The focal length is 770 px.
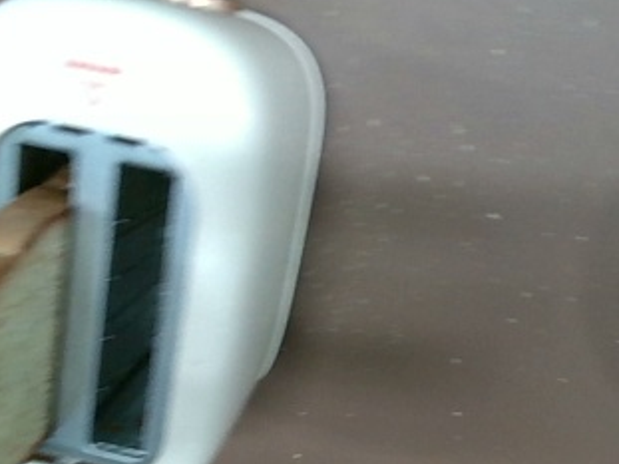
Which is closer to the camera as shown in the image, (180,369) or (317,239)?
(180,369)

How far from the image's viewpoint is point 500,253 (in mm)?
454

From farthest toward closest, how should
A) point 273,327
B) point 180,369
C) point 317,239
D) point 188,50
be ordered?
point 317,239 → point 273,327 → point 180,369 → point 188,50

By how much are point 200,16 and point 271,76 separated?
4.1cm

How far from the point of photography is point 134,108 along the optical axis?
0.975 ft

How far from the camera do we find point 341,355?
0.482m

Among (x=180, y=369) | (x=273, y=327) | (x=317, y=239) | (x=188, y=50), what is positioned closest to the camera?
(x=188, y=50)

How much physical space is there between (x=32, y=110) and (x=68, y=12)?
0.039 metres

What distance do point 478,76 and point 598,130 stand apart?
0.242 ft

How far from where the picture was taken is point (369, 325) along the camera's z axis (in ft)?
1.559

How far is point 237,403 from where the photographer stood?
37.1 cm

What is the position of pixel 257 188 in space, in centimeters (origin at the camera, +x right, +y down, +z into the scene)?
(-2.0, -1.7, 31.0)

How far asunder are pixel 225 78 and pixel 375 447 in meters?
0.289

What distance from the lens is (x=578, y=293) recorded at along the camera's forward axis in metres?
0.453

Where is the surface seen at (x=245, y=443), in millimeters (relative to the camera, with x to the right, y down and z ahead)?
(-42, 140, 506)

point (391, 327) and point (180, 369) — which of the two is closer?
point (180, 369)

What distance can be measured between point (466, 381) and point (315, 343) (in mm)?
98

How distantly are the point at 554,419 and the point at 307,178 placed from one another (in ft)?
0.710

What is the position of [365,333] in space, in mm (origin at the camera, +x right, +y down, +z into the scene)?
(35, 64, 477)

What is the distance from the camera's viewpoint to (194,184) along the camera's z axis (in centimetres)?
30.1

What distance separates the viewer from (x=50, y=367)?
329 mm

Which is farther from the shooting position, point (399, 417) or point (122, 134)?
point (399, 417)

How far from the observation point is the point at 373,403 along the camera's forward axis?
0.487m
